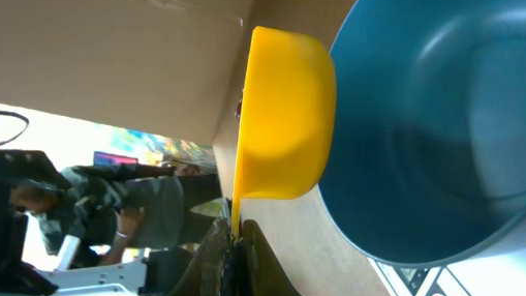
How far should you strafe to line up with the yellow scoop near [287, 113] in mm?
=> Compared with the fingertips, the yellow scoop near [287, 113] sits off to the side by 15 mm to the right.
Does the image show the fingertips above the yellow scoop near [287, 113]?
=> No.
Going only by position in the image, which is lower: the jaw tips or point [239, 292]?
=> Point [239, 292] is lower in the image.
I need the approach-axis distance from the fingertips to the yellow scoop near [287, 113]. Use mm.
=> Along the tool axis, the yellow scoop near [287, 113] sits beyond the tool tip by 22 mm.
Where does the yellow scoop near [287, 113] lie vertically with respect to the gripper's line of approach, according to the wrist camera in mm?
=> The gripper's vertical error to the yellow scoop near [287, 113], expressed in its own frame, is 28 mm up.
